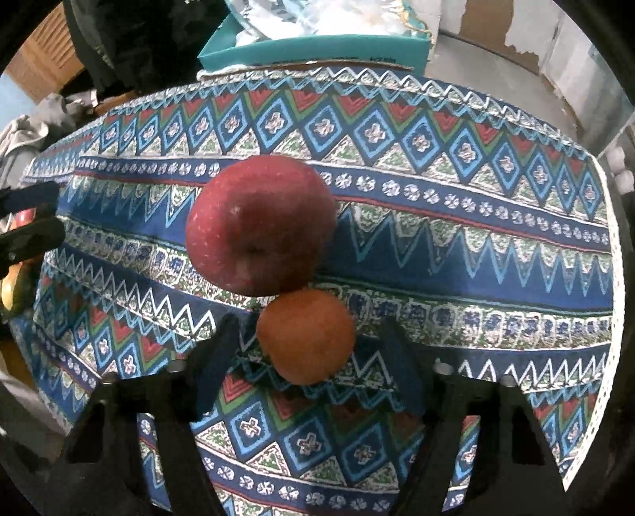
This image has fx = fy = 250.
In real life, the one that is shorter in length out of the large dark red apple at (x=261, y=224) and the smaller orange at (x=305, y=330) is the smaller orange.
Along the image's vertical axis, the teal box at (x=389, y=52) is displaced from the smaller orange at (x=305, y=330) in this direction: up.
If the robot picked up the teal box at (x=389, y=52), it would carry it to the large dark red apple by moving it to the left in the frame.
Looking at the image, the teal box at (x=389, y=52) is positioned relative to the large dark red apple in this vertical direction: up.
toward the smaller orange at (x=305, y=330), the camera-relative depth direction for the teal box at (x=389, y=52): closer
Pushing the large dark red apple to the teal box at (x=389, y=52) moves it, in depth from the camera, farther
